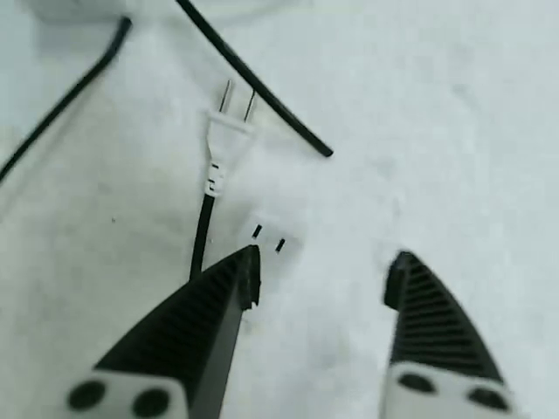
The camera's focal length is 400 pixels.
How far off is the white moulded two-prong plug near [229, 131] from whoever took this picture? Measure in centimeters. Roughly 17.9 cm from the viewpoint.
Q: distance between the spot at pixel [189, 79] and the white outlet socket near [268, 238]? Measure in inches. Around 3.3 in, point to point.
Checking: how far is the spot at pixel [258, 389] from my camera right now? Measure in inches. Its depth is about 7.8 in.
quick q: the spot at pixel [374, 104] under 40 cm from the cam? yes
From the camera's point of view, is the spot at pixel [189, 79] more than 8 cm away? yes
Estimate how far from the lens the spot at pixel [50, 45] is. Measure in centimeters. Somewhere near 20.0 cm.
